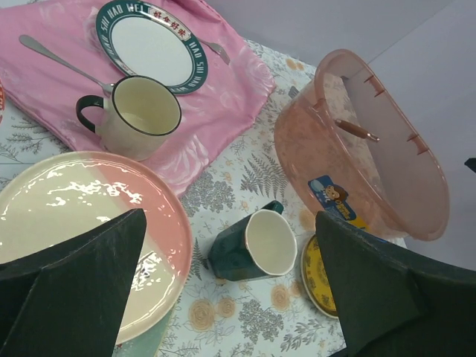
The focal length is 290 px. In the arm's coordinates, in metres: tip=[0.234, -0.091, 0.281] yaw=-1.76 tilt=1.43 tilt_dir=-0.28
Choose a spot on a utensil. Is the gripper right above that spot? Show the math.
Utensil: pixel (27, 40)
Going straight down, the gripper lands at: (102, 288)
Offset right in the image ≈ -0.170 m
Offset up in the image ≈ 0.301 m
Image right, in the arm's axes = (cos(yaw), sin(yaw)) = (cos(-1.76), sin(-1.76)) = (-0.188, -0.982)
Image up, in the arm's axes = (-sin(yaw), cos(yaw)) = (0.982, -0.188)
Move = offset right × image right + offset up × image up = -0.170 × (-0.188, -0.982) + 0.301 × (0.982, -0.188) = (0.328, 0.110) m
Goal = tip + move = (0.234, -0.091) + (0.328, 0.110) = (0.562, 0.019) m
Length of the move = √(0.328² + 0.110²) = 0.346 m
Lined up (within 0.02 m)? 0.346 ≥ 0.02, so no
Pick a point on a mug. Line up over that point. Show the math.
Mug: pixel (143, 111)
Going straight down, the gripper lands at: (102, 288)
Offset right in the image ≈ -0.009 m, after correcting for the viewing angle (in raw pixels, the point is right of the landing spot)
Offset up in the image ≈ 0.227 m
Image right, in the arm's axes = (cos(yaw), sin(yaw)) = (cos(-1.76), sin(-1.76)) = (-0.188, -0.982)
Image up, in the arm's axes = (-sin(yaw), cos(yaw)) = (0.982, -0.188)
Move = offset right × image right + offset up × image up = -0.009 × (-0.188, -0.982) + 0.227 × (0.982, -0.188) = (0.225, -0.034) m
Goal = tip + move = (0.234, -0.091) + (0.225, -0.034) = (0.459, -0.125) m
Length of the move = √(0.225² + (-0.034)²) = 0.228 m
Already lined up (within 0.02 m)? 0.228 ≥ 0.02, so no
